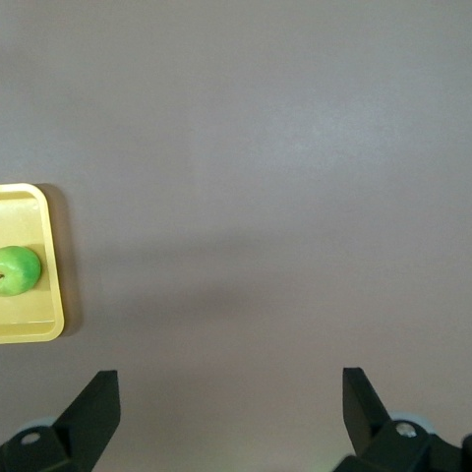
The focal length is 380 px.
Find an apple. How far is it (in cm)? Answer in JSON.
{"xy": [10, 270], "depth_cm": 57.2}
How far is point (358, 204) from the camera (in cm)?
61.1
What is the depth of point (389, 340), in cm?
64.1
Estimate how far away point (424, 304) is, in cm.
63.0
